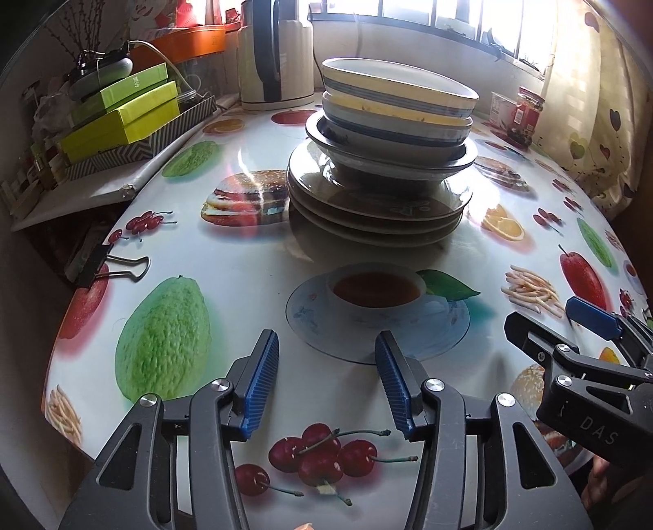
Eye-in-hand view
Estimate depth: the surface at <295, 335>. I need it in centimeters. Digits only.
13.1

depth check: the surface at <343, 336> vs the surface at <190, 173>, which is farther
surface at <190, 173>

what is distance of the surface at <476, 127> to the camera
I need it in centimeters. Digits only.
38.8

Which object lies further away from the lens, the surface at <492, 116> or the surface at <502, 375>?
surface at <492, 116>

